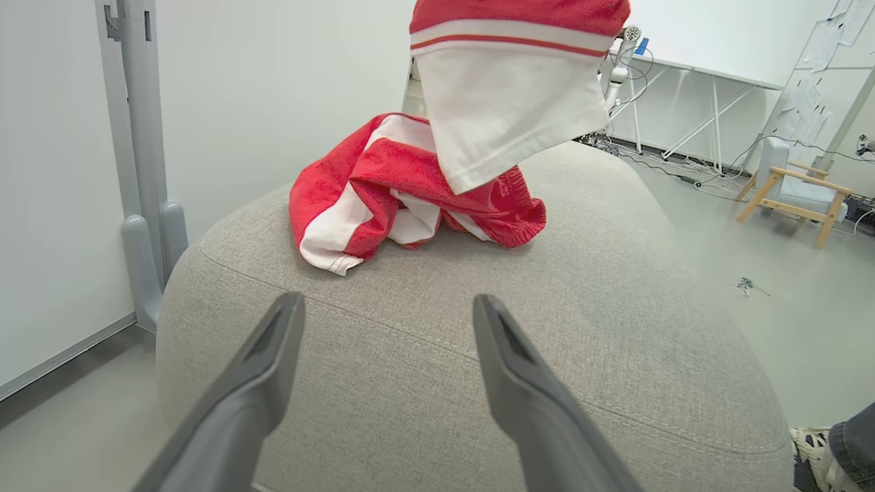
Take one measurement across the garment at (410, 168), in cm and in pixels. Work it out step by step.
Physical size ≈ 10.9 cm
Opposite edges: (401, 114), (422, 241)
Size in the image = sqrt((422 - 401)^2 + (241 - 114)^2) = 129 px
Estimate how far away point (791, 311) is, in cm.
140.7
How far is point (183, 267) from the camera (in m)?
0.39
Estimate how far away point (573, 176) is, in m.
0.67
